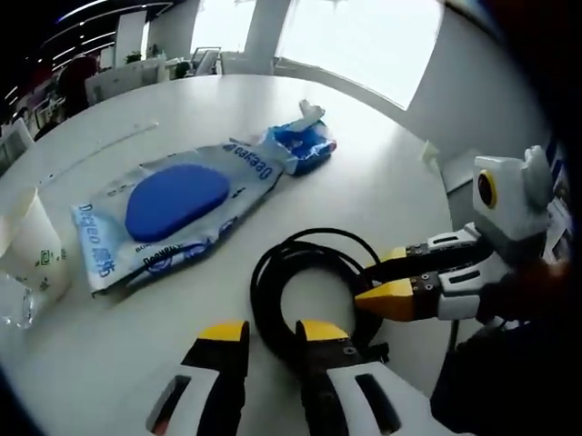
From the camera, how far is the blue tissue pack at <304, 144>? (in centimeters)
26.1 cm.

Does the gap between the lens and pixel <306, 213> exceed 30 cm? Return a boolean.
False

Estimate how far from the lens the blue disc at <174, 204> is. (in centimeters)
14.7 cm.

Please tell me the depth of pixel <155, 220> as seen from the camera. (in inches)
5.3 in.

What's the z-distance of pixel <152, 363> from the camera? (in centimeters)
8.4 cm.

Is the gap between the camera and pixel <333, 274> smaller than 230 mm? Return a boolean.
True

